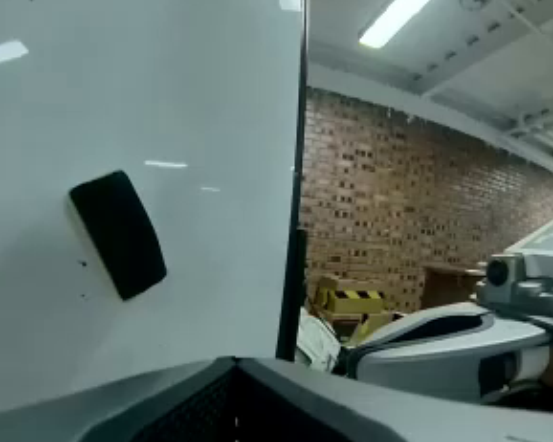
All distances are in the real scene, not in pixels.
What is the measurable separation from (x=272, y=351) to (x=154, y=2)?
0.53m

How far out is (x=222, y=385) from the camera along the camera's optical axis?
94mm

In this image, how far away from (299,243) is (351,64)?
2494mm

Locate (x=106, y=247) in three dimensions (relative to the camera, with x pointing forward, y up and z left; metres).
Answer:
(0.244, -0.026, 0.161)

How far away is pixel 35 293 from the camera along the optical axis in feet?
0.64

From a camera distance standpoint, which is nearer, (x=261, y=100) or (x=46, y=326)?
(x=46, y=326)

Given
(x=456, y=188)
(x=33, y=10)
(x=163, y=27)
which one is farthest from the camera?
(x=456, y=188)

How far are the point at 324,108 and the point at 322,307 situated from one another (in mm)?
1629

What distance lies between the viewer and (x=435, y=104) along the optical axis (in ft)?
8.91

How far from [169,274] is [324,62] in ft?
8.48

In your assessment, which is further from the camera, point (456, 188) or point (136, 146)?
point (456, 188)

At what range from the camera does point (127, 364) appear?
263 mm

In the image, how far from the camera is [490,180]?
114.88 inches

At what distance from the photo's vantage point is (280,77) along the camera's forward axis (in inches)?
18.27

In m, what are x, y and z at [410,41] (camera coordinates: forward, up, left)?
(2.123, 1.487, -1.150)

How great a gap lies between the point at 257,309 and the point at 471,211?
3.19 metres

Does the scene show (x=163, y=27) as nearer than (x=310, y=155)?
Yes

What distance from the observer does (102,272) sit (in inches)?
9.63

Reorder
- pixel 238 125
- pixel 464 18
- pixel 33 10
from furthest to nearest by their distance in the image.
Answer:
pixel 464 18 > pixel 238 125 > pixel 33 10

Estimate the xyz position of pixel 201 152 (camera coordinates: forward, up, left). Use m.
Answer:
(0.339, 0.085, 0.090)

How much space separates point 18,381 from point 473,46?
3.06m

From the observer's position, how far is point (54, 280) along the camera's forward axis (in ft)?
0.68

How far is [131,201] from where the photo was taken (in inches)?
10.24
